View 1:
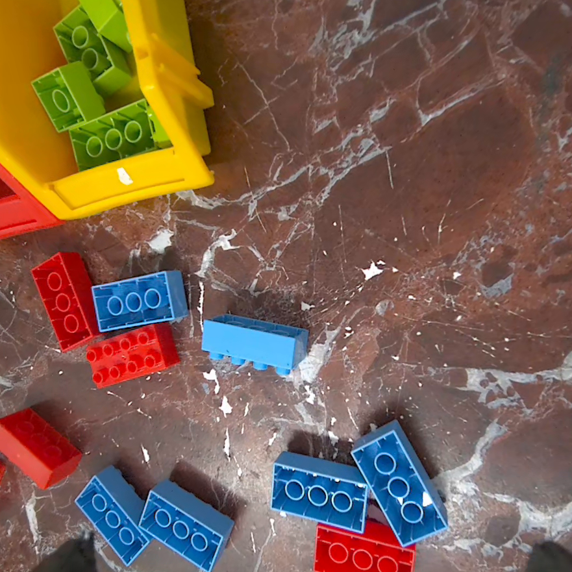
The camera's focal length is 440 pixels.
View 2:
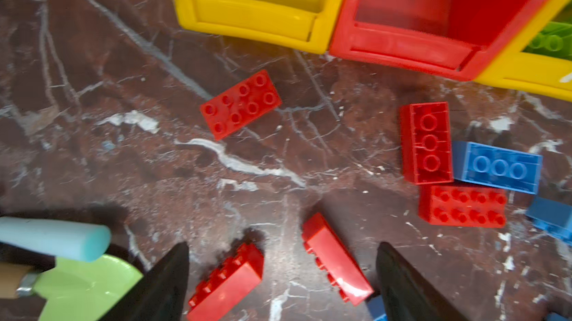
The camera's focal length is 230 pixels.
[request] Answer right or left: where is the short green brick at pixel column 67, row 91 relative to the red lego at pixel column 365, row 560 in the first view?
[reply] left
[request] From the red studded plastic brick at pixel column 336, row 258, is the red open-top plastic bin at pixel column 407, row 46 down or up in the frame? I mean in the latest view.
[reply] up
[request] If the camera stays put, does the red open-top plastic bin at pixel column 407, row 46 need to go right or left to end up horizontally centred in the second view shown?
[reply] left
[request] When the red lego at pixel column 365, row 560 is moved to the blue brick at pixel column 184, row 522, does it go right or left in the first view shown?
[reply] left
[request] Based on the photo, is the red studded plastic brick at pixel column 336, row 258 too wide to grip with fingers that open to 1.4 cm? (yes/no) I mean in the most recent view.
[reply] yes
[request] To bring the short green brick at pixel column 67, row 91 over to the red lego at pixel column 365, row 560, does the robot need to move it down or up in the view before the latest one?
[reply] down
